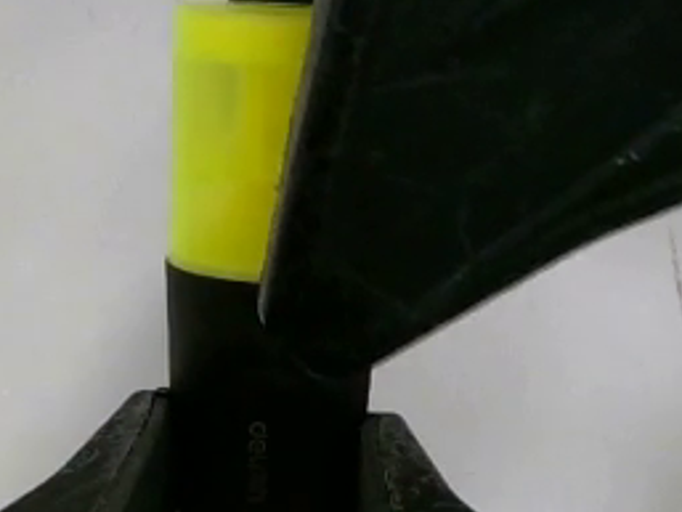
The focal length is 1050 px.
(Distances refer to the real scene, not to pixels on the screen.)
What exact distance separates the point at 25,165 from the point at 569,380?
9.92 inches

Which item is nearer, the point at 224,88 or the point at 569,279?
the point at 224,88

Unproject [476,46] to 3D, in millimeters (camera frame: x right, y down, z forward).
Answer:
(11, -17, 88)

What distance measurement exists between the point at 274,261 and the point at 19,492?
0.304 meters

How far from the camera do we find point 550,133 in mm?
93

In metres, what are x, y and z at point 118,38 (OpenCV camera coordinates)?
(-0.094, -0.091, 0.439)

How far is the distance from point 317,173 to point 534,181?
0.020m

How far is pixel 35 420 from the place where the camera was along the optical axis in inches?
14.94

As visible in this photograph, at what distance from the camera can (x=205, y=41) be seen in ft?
0.421

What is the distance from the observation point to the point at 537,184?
0.096 m

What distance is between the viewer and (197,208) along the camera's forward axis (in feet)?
0.430

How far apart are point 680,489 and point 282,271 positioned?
0.422m

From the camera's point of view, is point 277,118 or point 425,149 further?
point 277,118

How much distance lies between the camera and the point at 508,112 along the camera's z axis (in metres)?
0.091

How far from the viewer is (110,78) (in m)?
0.432

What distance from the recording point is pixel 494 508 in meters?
0.438

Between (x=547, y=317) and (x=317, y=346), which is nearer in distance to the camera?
(x=317, y=346)
